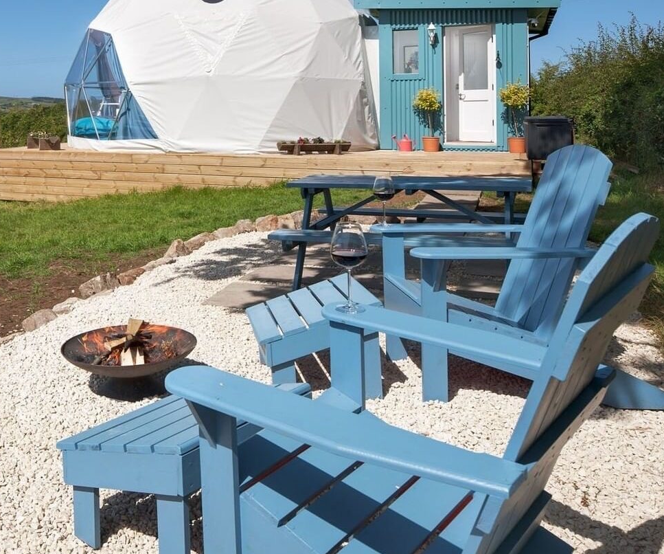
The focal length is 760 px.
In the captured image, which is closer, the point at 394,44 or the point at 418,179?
the point at 418,179

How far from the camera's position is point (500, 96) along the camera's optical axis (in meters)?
13.9

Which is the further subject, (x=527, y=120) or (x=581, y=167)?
(x=527, y=120)

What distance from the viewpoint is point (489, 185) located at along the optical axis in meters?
5.62

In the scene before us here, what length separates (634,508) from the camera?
9.01 ft

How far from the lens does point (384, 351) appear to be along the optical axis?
14.5 feet

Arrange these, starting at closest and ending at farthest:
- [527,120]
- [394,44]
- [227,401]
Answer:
[227,401] → [527,120] → [394,44]

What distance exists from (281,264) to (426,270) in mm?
3191

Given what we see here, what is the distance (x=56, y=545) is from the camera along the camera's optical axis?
2.60m

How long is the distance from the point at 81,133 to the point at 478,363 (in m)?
13.1

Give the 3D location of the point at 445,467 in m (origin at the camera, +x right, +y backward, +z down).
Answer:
(0.21, -1.41, 0.35)

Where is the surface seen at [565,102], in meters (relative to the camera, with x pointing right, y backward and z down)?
(5.22, -17.12, -3.91)

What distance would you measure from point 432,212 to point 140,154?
821cm

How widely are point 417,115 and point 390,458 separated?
13455 millimetres

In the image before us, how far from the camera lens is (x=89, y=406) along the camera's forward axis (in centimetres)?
373

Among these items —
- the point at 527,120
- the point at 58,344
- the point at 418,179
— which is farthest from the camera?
the point at 527,120

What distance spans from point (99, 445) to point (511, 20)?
515 inches

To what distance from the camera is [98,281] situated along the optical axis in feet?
19.9

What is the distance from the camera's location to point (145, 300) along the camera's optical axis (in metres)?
5.59

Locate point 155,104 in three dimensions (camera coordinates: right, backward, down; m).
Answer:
(-3.30, -14.16, -3.22)

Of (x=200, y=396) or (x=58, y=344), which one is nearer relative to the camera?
(x=200, y=396)

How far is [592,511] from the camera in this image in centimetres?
274

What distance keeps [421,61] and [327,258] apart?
8.50m
